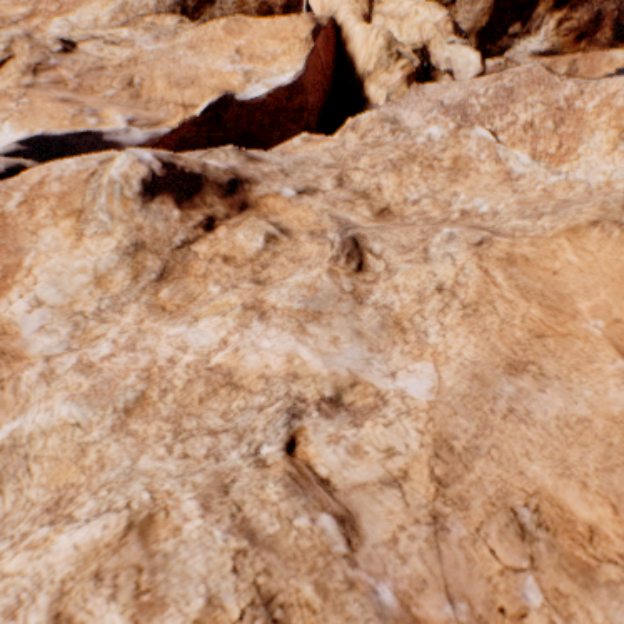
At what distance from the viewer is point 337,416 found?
14.3m

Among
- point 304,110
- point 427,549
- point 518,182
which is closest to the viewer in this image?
point 427,549

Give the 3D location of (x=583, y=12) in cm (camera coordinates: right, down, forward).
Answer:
(2666, -2895, 5290)

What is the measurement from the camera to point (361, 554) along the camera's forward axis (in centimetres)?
1101

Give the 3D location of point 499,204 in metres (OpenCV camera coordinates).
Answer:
(7.38, -4.12, 20.68)

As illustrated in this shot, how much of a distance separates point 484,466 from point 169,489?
25.4 feet

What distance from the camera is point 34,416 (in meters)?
16.6

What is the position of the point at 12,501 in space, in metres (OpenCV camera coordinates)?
(-7.93, 5.13, 14.68)

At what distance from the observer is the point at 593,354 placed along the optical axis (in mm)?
14387

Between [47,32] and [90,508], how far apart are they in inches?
2058

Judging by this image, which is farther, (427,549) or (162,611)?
(427,549)

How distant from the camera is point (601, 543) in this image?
11.6m

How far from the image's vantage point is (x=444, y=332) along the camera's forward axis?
626 inches

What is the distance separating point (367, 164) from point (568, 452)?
17.2 metres

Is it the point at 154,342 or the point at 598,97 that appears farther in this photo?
the point at 598,97

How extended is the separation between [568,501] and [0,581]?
42.3ft

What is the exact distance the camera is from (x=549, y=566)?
37.5 ft

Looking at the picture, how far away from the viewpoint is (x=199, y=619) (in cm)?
994

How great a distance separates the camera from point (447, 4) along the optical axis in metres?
53.5

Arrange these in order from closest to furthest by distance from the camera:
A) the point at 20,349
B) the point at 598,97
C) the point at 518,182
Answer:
the point at 20,349
the point at 518,182
the point at 598,97

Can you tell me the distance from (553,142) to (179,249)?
22.9 metres

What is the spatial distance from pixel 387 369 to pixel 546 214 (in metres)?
8.68

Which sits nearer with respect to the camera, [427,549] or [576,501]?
[427,549]
